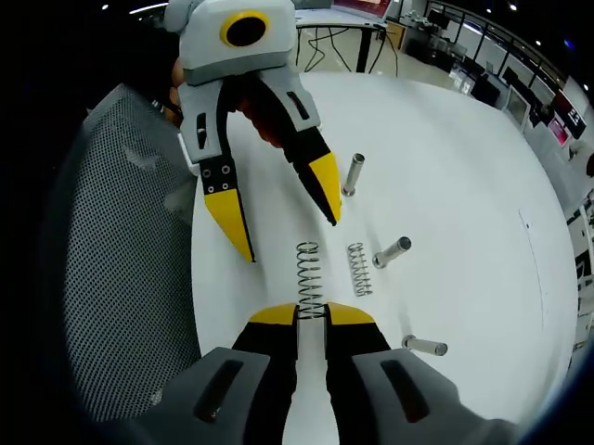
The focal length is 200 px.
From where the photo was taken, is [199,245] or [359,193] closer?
[199,245]

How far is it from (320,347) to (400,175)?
22.8 centimetres

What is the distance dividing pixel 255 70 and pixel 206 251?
0.591 ft

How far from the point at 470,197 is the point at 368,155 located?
18.4cm

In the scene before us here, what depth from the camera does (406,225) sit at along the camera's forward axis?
0.677 ft

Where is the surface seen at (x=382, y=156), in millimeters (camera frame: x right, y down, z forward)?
(113, -92, 254)

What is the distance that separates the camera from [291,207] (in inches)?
8.55

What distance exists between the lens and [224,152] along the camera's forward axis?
4.30 inches

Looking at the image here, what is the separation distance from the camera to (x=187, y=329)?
0.175 metres

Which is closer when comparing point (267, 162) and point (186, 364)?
point (186, 364)

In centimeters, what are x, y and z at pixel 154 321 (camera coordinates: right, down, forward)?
(-15.8, 10.6, 14.3)

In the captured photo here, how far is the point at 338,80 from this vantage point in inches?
14.42

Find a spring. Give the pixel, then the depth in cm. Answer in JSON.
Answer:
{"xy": [308, 270], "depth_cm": 18.5}

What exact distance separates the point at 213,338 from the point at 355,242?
0.580 ft

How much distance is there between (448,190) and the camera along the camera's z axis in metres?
0.231

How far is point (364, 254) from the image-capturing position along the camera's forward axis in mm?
192

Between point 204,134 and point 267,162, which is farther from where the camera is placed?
point 267,162

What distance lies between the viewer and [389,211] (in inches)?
8.43
